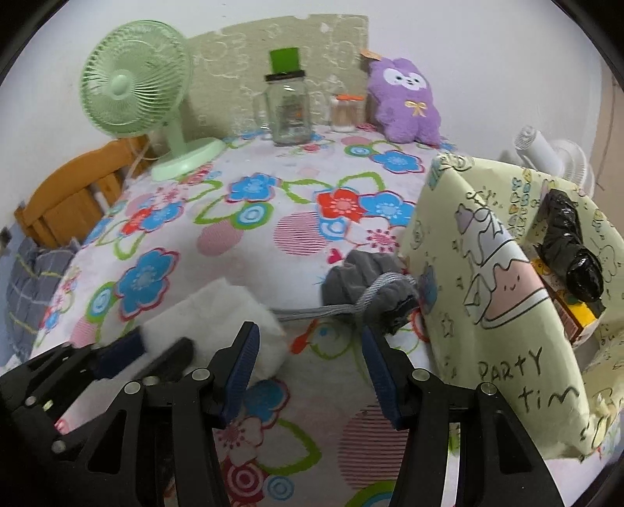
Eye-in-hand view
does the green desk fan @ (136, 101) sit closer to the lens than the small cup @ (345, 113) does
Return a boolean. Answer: True
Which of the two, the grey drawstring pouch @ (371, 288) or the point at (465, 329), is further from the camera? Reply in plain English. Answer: It's the grey drawstring pouch @ (371, 288).
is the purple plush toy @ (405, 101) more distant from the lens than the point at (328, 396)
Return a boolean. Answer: True
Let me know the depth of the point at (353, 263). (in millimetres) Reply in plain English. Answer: Somewhere near 160 millimeters.
